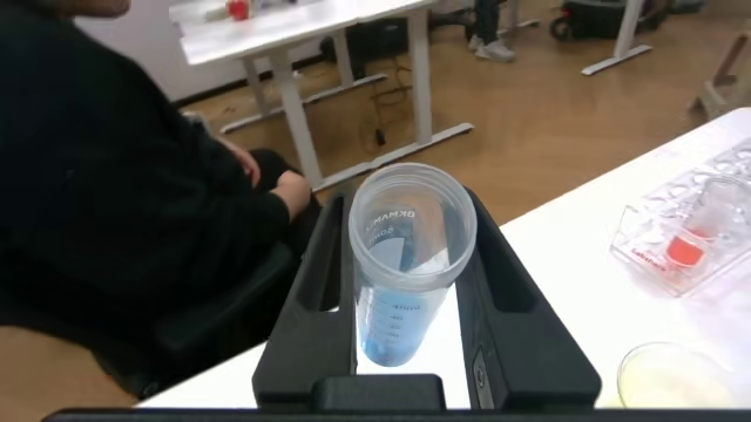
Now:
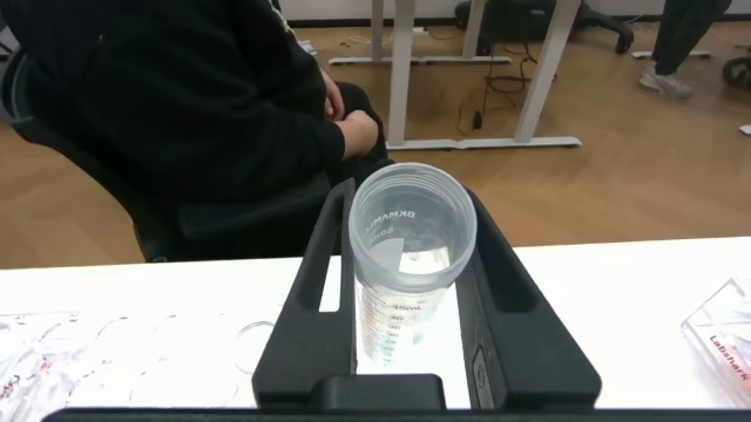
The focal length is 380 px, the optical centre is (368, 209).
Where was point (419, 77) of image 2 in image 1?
[312, 117]
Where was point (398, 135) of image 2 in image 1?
[315, 176]
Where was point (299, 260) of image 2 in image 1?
hidden
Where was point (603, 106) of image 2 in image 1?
[476, 88]
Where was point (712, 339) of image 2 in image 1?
[633, 251]
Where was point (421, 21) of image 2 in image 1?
[295, 65]
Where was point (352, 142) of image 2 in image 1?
[293, 203]
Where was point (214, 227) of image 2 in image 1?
[199, 333]
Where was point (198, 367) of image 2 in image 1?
out of view
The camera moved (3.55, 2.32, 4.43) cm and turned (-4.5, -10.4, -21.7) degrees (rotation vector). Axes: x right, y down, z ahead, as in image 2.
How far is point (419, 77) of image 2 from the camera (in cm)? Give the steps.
In image 1: (312, 117)
Lens distortion: small
Without the rotation = (312, 117) rotated by (4.5, 10.4, 21.7) degrees = (424, 84)
Shift in y = 84 - 77 = 7 px, too small to triangulate
Depth by eye ≈ 229.4 cm
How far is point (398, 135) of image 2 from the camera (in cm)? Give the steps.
In image 1: (315, 176)
Lens distortion: small
Without the rotation = (315, 176) rotated by (4.5, 10.4, 21.7) degrees = (404, 142)
Shift in y = 142 - 135 = 7 px, too small to triangulate
Depth by eye ≈ 166.9 cm
